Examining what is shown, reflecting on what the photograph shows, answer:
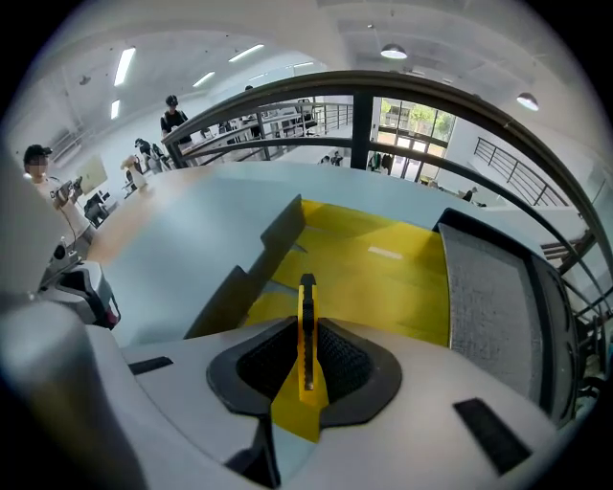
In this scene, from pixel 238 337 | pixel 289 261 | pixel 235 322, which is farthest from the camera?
pixel 289 261

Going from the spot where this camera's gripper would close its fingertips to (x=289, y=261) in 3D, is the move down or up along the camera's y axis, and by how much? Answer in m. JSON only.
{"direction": "up", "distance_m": 0.035}

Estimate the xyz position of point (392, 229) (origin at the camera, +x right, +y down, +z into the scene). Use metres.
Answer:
(0.112, -0.025, 0.170)

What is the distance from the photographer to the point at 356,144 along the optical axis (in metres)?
0.391

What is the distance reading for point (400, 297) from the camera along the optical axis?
0.495ft

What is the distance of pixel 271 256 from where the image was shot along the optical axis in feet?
0.573

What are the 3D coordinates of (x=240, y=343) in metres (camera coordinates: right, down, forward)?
(-0.034, 0.051, 0.066)

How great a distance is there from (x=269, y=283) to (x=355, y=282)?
0.106 meters

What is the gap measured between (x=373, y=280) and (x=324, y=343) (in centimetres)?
10.8

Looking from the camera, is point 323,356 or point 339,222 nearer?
point 323,356

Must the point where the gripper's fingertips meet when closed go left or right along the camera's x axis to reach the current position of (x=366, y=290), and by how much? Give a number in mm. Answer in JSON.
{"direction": "right", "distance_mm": 80}

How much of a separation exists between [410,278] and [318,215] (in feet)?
0.500

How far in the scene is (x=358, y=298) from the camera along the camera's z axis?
6.22 inches

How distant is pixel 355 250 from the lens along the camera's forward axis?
7.71 inches

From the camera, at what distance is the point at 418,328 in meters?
0.126

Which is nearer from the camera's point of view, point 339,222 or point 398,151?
point 339,222

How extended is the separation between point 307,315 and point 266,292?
85mm

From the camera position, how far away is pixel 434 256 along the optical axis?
15.7cm

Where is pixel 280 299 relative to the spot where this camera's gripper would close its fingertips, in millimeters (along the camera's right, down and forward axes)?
(-22, 6, 57)

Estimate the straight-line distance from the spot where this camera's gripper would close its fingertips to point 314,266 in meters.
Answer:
0.088

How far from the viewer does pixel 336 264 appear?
18.6 centimetres

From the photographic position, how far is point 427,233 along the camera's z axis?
0.149 meters

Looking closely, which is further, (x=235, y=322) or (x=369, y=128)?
(x=369, y=128)

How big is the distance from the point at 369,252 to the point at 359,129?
40.9cm

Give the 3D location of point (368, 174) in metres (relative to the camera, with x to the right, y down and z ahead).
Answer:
(0.158, -0.185, 0.324)

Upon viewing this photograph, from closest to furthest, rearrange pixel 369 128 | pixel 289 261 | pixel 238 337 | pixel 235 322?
pixel 238 337
pixel 235 322
pixel 289 261
pixel 369 128

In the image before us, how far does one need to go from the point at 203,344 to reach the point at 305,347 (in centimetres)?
7.0
